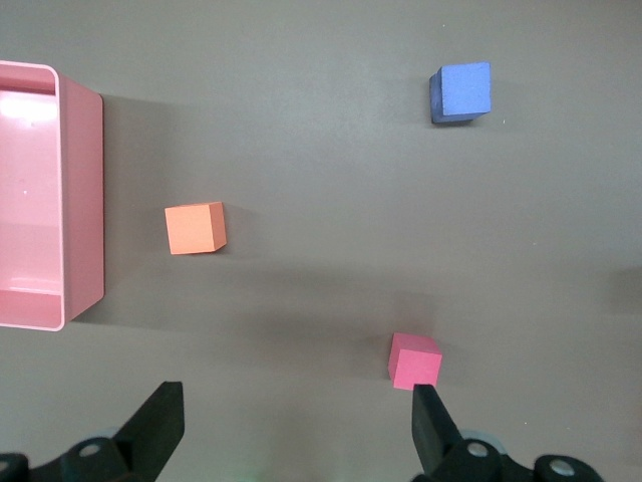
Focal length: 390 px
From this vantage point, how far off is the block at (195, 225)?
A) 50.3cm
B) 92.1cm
A) 50.3cm
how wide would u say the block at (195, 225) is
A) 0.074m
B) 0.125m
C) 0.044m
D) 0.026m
A) 0.074m
